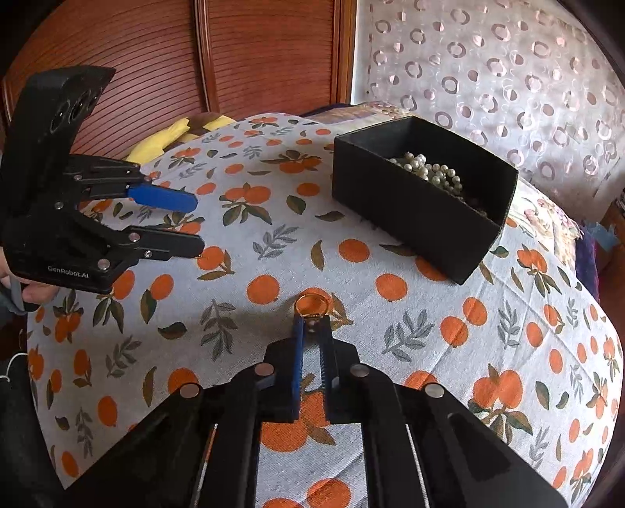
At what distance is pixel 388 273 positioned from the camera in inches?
6.00

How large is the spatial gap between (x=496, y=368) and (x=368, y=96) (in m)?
2.340

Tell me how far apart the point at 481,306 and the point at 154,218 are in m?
0.284

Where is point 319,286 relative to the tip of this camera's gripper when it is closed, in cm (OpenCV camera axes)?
(0.4, -2.3, 1.9)

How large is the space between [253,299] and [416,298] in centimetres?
10.2

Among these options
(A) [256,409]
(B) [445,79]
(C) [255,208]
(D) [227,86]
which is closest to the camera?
(A) [256,409]

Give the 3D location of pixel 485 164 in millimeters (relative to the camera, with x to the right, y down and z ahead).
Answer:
(166, -94, 170)

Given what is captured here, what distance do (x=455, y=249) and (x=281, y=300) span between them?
112 millimetres

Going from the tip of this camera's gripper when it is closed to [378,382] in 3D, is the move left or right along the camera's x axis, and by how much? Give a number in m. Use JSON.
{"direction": "right", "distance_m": 0.021}

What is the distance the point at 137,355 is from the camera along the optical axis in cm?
11.6

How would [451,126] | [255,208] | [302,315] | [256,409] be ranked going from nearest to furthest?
1. [256,409]
2. [302,315]
3. [255,208]
4. [451,126]

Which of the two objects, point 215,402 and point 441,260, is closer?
point 215,402

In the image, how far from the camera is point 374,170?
14.6 cm

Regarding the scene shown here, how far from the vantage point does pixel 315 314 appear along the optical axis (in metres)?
0.135

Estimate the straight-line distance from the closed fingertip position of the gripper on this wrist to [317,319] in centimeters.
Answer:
0.6

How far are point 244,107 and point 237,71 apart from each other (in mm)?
162

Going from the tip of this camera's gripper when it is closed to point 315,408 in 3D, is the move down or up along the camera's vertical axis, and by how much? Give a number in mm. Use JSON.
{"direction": "down", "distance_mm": 35}

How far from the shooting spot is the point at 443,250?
13.9 centimetres

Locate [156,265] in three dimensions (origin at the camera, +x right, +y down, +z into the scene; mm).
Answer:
(-120, 1, 160)

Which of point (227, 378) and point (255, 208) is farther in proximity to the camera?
point (255, 208)

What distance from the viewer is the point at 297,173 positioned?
8.92 inches

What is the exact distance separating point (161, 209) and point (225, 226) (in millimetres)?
87

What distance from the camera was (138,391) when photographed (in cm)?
10.1

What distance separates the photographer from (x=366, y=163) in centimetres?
14.8

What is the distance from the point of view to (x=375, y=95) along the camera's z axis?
1.725 meters

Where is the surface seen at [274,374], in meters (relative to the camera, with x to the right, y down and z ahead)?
(-0.013, 0.038, 0.077)
